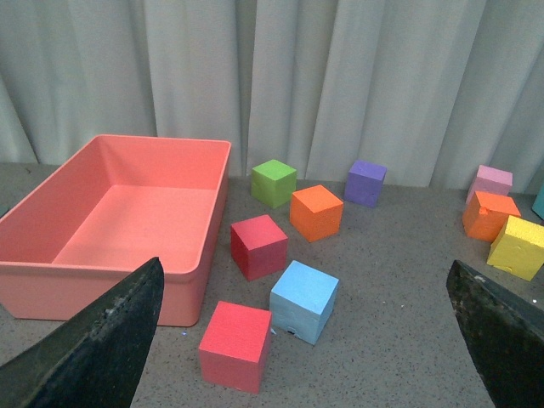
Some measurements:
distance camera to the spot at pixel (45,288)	36.0cm
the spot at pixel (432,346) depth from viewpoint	40.0cm
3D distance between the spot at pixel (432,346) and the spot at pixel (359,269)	14.3cm
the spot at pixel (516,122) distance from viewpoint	65.5cm
